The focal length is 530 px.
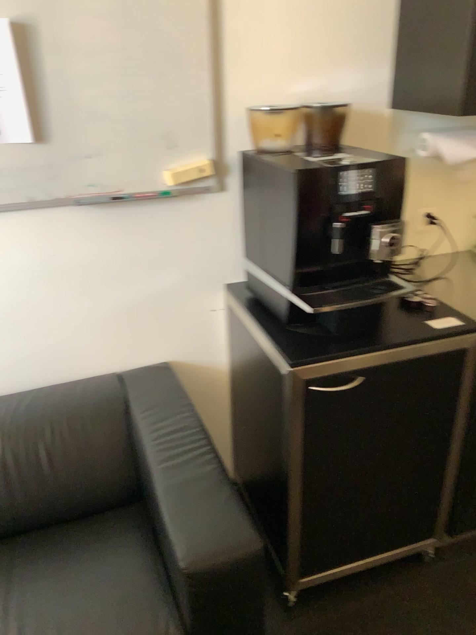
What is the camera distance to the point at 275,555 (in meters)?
1.80

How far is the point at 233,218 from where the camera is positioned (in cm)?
174

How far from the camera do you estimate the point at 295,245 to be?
1.34 metres

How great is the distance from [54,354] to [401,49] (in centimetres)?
148

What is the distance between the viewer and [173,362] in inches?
74.5

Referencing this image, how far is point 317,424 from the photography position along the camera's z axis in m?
1.44

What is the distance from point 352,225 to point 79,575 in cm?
113

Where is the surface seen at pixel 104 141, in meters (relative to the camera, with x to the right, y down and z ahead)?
(-0.38, -0.48, 1.50)

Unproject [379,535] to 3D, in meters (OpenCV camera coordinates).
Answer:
(0.47, 0.75, 1.75)

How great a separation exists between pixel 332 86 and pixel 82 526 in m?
1.55

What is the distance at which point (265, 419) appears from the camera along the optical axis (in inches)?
82.2

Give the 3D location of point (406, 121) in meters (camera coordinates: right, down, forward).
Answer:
(0.58, -0.65, 1.81)

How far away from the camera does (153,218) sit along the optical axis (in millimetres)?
1658

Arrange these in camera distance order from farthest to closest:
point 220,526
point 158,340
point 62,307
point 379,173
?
point 158,340
point 62,307
point 379,173
point 220,526

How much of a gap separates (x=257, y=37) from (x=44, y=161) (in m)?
0.71

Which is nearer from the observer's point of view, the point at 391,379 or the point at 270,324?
the point at 391,379

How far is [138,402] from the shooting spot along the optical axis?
1604 millimetres

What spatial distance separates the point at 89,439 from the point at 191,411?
1.05ft

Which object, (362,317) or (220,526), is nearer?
(220,526)

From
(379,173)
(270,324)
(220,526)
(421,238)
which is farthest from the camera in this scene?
(421,238)

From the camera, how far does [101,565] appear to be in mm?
1360

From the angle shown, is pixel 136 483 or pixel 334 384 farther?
pixel 136 483

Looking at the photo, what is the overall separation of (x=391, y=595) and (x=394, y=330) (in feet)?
2.96
